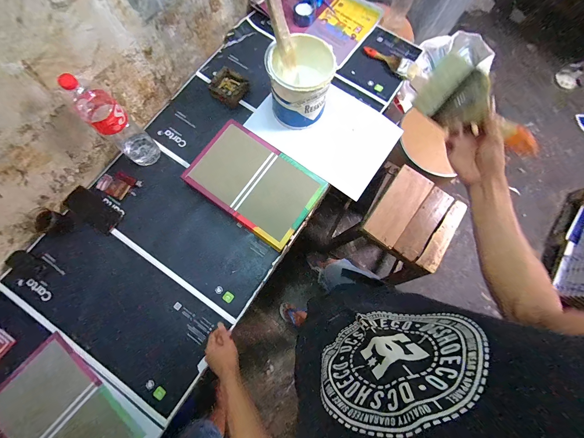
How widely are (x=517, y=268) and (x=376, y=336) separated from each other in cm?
27.9

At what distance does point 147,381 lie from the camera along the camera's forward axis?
2.172 feet

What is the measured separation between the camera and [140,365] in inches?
26.46

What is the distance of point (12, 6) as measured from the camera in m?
0.474

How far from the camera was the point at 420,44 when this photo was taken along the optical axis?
1.444 m

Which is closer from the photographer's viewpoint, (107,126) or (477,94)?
(477,94)

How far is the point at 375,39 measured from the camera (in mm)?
942

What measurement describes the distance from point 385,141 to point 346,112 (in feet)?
0.561

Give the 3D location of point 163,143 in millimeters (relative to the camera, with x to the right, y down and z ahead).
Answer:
(-427, -253, 831)

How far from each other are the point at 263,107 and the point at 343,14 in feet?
1.772

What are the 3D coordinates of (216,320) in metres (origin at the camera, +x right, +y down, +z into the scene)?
(-0.213, 0.287, 0.702)

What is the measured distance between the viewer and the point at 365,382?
11.23 inches

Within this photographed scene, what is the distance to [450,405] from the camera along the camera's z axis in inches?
8.57

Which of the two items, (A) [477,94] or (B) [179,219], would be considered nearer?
(A) [477,94]

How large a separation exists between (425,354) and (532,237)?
6.587ft

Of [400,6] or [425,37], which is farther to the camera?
[425,37]

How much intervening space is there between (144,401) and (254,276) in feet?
1.375

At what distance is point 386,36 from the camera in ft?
3.070

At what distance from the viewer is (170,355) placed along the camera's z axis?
678 mm

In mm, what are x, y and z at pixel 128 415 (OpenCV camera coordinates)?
(-425, 511, 647)

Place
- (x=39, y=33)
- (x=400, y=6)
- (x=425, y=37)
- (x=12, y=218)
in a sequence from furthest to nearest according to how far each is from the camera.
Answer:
(x=425, y=37)
(x=400, y=6)
(x=12, y=218)
(x=39, y=33)

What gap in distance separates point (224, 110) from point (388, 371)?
2.844 feet

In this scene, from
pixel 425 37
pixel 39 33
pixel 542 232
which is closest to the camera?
pixel 39 33
